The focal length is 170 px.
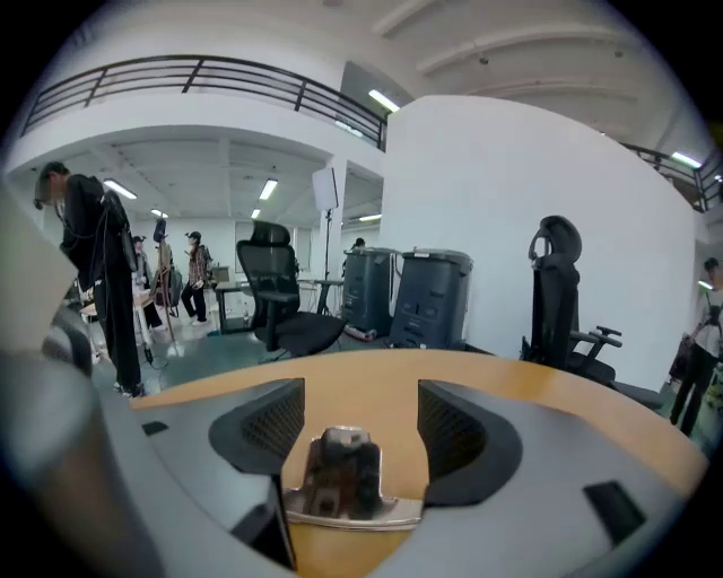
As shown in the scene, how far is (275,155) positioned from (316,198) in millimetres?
1596

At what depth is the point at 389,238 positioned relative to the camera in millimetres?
2559

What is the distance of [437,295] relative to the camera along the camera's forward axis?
52.33 inches

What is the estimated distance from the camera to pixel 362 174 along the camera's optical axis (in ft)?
8.327

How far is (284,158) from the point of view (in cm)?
225.6

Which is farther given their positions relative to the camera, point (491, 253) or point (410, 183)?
point (410, 183)

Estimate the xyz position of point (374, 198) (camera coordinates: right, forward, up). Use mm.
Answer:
(368, 3859, 2415)

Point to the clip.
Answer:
(343, 480)

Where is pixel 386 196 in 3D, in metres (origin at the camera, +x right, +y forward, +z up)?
(0.441, 2.515, 1.603)

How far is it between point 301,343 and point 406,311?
3.304ft

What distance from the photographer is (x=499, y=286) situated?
145.4 cm

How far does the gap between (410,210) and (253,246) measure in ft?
6.714

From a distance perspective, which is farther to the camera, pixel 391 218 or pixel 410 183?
pixel 391 218

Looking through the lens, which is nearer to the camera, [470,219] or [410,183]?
[470,219]

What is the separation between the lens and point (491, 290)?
59.82 inches

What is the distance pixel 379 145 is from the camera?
99.45 inches

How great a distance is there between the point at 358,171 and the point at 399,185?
0.730 metres

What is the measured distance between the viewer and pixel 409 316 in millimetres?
1540
